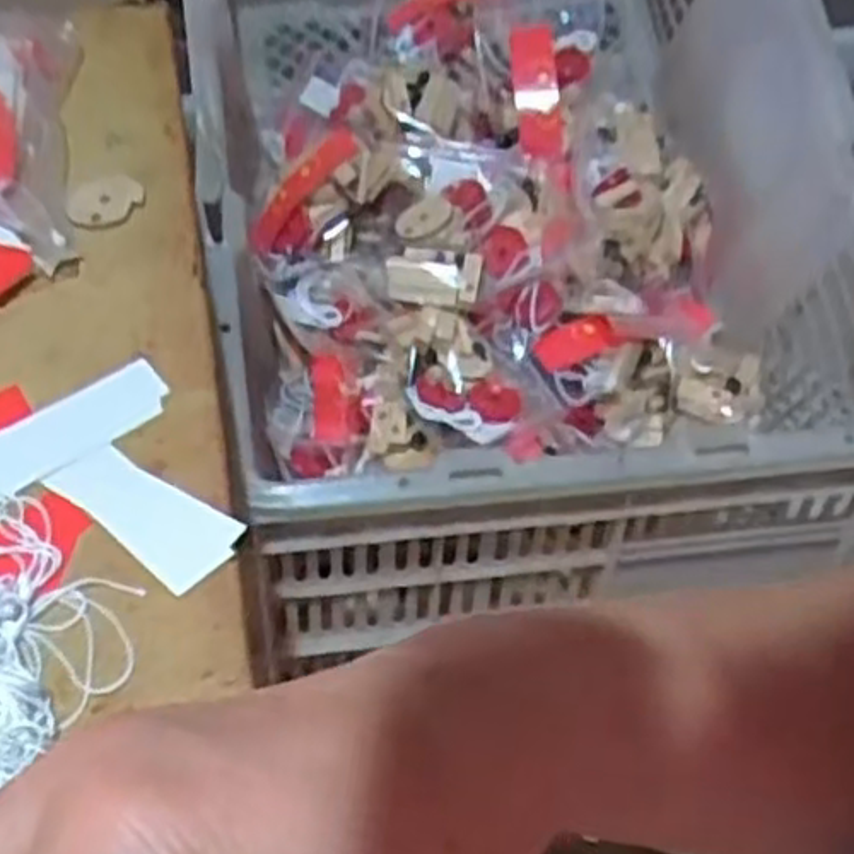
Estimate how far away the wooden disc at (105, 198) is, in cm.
54.7
